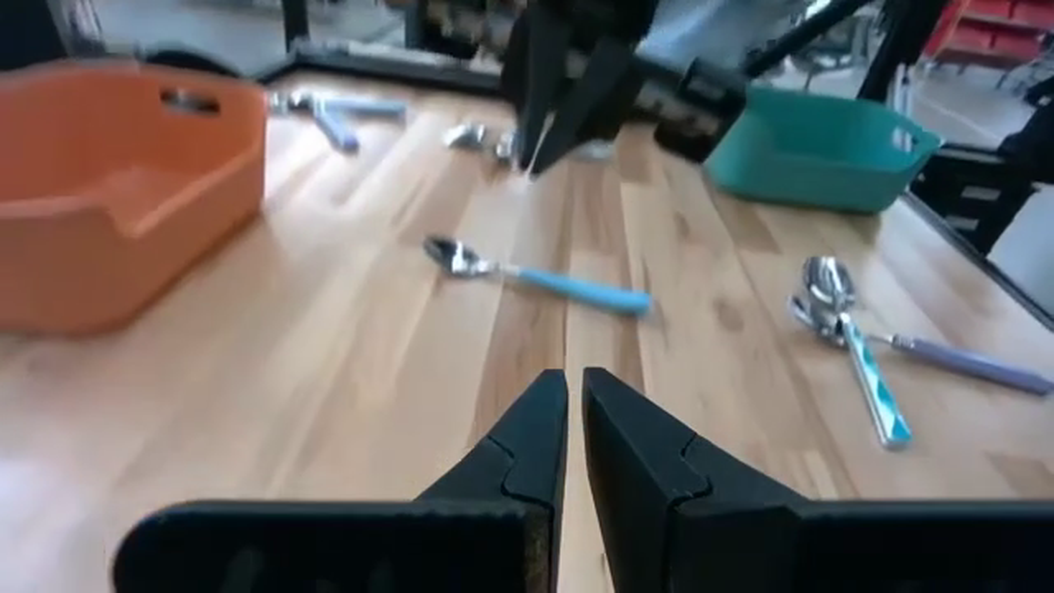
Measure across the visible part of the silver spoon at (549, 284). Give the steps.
Real size ≈ 15.3 cm
Edges: (425, 249), (646, 311)
Apparent size = √((646 - 425)² + (311 - 249)²) = 230 px
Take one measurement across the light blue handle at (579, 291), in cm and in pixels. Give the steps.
Real size ≈ 8.6 cm
Edges: (521, 279), (649, 306)
Apparent size = √((649 - 521)² + (306 - 279)²) = 131 px
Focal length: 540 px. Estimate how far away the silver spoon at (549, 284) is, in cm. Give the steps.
Depth = focal length · real size / apparent size = 540 · 15.3 / 230 = 35.9 cm
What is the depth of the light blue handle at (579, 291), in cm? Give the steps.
Depth = focal length · real size / apparent size = 540 · 8.6 / 131 = 35.5 cm
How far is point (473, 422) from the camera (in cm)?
25.6
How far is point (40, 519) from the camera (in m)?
0.19
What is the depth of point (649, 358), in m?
0.31
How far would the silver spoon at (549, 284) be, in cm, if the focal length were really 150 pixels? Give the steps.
Depth = focal length · real size / apparent size = 150 · 15.3 / 230 = 10.0 cm
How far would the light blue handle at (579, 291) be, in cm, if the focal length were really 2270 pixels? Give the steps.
Depth = focal length · real size / apparent size = 2270 · 8.6 / 131 = 149.0 cm
